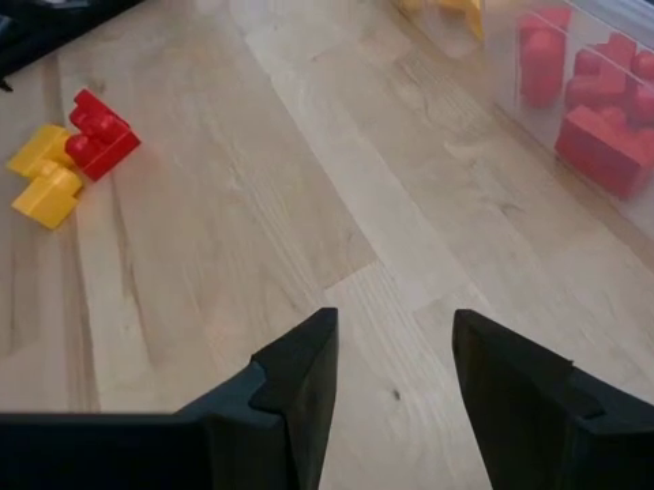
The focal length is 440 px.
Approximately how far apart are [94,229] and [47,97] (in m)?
0.281

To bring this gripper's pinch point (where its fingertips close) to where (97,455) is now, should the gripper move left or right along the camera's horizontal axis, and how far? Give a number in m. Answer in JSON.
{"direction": "left", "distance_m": 0.036}

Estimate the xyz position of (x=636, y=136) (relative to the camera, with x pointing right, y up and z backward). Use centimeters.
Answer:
(17.3, 6.0, -23.1)

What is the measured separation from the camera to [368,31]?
0.464 meters

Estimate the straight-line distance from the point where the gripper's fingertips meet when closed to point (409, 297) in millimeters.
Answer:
200

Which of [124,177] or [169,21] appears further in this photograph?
[169,21]

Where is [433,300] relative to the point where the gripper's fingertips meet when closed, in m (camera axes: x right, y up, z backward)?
(0.055, -0.019, -0.189)

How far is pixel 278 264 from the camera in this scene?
1.153 feet

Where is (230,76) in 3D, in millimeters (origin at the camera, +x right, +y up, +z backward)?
(-106, 188, -499)

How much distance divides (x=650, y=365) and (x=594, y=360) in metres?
0.029

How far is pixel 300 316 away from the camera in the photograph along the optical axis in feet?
1.059

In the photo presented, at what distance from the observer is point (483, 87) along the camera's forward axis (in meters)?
0.377

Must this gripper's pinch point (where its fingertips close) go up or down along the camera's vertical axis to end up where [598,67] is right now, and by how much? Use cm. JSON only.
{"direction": "up", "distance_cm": 11.6}

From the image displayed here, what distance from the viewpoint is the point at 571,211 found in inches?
11.65

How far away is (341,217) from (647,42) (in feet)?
0.750

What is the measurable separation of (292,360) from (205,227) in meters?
0.340

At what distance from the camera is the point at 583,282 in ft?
0.887

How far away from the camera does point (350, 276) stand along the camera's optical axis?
0.326 metres

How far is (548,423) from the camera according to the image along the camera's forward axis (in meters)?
0.062

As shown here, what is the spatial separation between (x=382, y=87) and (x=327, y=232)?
162 millimetres

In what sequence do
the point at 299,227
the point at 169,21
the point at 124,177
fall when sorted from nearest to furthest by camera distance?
1. the point at 299,227
2. the point at 124,177
3. the point at 169,21

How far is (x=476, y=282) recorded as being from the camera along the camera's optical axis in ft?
0.962

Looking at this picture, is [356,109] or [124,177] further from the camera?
[124,177]

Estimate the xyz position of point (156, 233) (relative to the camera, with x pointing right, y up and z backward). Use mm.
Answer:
(-155, 10, -412)

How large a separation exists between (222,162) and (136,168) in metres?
0.103

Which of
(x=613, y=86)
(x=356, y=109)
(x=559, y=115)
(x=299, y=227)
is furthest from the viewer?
(x=356, y=109)

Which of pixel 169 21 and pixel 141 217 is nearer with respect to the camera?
pixel 141 217
